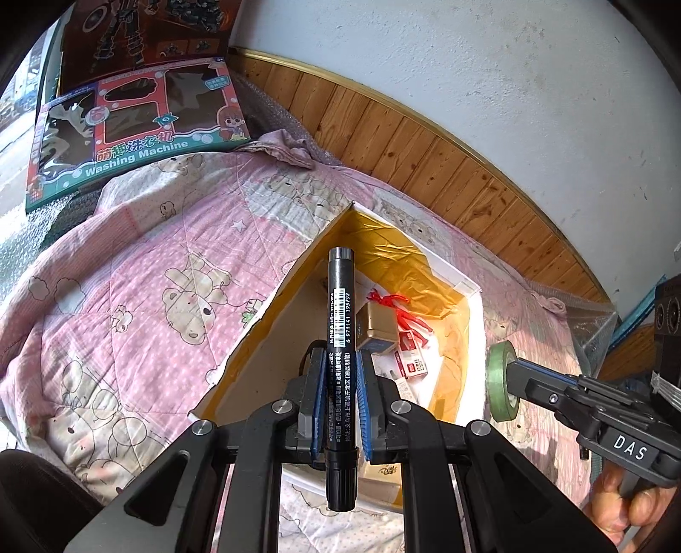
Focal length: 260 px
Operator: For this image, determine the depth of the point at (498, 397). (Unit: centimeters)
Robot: About 10.7 cm.
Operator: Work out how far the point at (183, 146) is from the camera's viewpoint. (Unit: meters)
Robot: About 0.361 m.
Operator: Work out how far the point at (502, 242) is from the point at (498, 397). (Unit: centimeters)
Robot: About 72.7 cm.
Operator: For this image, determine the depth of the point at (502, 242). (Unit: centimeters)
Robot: About 67.6 cm.
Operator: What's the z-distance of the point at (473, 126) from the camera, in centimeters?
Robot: About 48.8 cm.
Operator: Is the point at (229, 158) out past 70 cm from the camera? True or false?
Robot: False.
